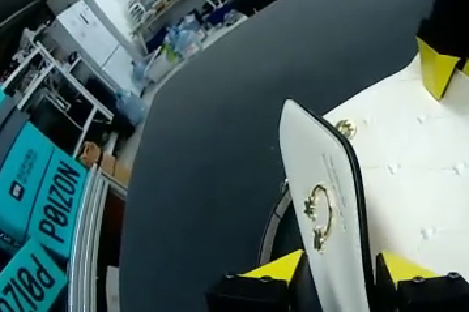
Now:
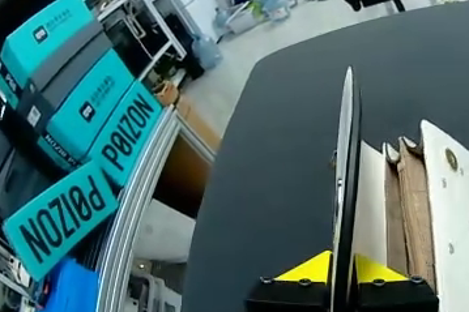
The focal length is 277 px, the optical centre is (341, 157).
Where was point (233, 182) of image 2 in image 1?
[142, 217]
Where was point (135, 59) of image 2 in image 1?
[64, 133]
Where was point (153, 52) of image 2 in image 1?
[82, 123]
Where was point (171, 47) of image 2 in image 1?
[98, 112]
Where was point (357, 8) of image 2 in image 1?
[251, 14]
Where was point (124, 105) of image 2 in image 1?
[50, 175]
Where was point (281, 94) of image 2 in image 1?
[176, 113]
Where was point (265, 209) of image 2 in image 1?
[170, 235]
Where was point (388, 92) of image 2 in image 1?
[272, 69]
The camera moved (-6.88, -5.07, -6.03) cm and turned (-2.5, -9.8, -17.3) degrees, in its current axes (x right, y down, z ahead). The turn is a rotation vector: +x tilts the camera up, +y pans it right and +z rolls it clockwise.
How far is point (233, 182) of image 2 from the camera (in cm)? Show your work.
Match in image 1: (142, 217)
Lens distortion: too large to triangulate
Depth by eye ≈ 43.9 cm
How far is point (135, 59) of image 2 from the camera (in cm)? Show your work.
Match in image 1: (64, 133)
Lens distortion: too large to triangulate
Depth by eye ≈ 224.5 cm
